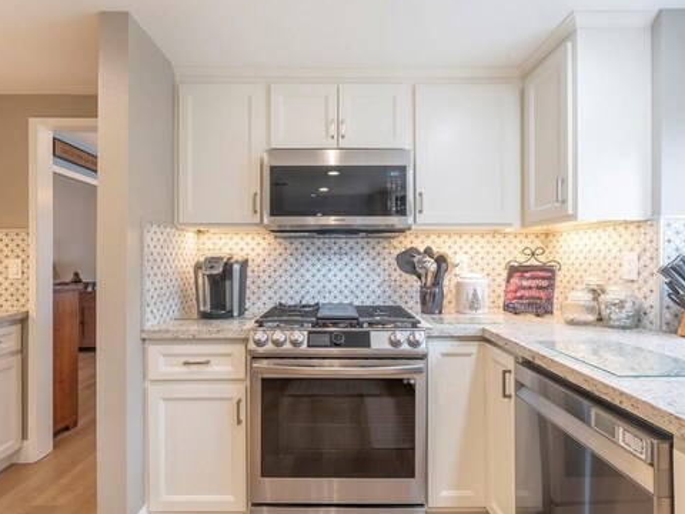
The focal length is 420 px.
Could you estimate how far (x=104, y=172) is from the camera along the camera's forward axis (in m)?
1.71

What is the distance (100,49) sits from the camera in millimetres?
1738

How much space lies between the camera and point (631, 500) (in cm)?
100

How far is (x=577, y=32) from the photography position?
1.87 m

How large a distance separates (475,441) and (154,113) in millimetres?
2145

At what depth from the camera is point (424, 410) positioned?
1841mm

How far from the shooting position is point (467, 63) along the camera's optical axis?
7.27ft

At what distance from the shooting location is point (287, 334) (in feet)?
6.06

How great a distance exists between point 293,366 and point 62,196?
5.52 meters

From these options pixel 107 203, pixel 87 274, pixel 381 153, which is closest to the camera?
pixel 107 203

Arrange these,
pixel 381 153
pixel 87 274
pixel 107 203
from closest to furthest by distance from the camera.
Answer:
pixel 107 203, pixel 381 153, pixel 87 274

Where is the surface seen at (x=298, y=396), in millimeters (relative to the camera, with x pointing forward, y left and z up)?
(1833, 194, -616)

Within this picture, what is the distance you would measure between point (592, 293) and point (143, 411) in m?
2.17

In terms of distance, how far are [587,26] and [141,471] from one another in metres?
2.78

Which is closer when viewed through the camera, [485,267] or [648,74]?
[648,74]

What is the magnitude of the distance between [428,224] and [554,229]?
756 mm

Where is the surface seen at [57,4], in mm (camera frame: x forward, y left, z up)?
(1680, 1153, 1018)

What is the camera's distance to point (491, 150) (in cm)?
229

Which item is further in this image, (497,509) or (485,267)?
(485,267)

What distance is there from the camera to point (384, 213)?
7.15 ft

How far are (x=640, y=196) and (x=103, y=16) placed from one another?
95.3 inches

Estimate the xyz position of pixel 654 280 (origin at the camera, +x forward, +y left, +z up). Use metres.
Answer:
(1.82, -1.33, -0.10)

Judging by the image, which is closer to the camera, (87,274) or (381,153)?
(381,153)
